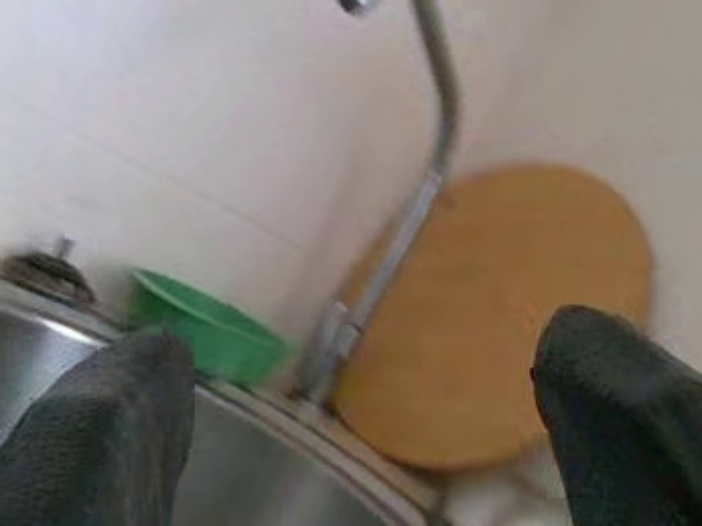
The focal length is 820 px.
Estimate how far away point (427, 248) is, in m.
0.75
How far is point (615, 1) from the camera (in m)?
0.78
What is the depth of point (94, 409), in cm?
7.3
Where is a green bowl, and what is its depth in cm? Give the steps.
Position in the image: (232, 344)
Endpoints: (135, 288), (271, 373)
Span in pixels = sqrt((271 - 135)^2 + (373 - 288)^2) = 160 px
Physical span: about 12.7 cm
Distance = focal length * physical span / span in pixels = 820 * 12.7 / 160 = 65.1 cm
